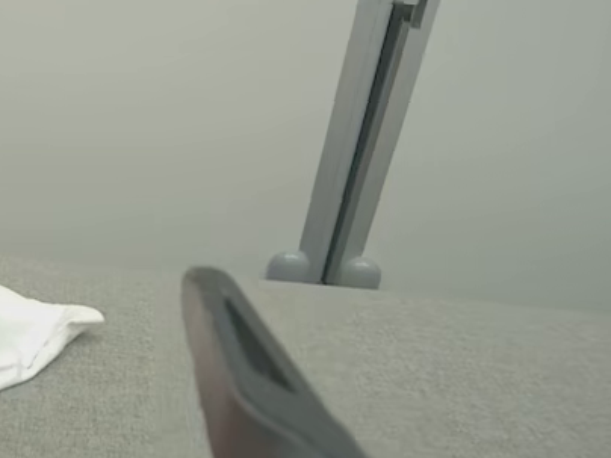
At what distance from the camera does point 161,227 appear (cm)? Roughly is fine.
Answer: I'd estimate 74 centimeters.
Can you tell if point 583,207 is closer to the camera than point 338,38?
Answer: no
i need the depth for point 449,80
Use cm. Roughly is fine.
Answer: It's 74 centimeters away.
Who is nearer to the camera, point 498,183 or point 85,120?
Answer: I'd say point 85,120.
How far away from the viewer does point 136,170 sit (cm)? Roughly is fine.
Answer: Maybe 71 centimeters.
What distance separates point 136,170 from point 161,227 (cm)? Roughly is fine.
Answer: Approximately 7 centimeters.
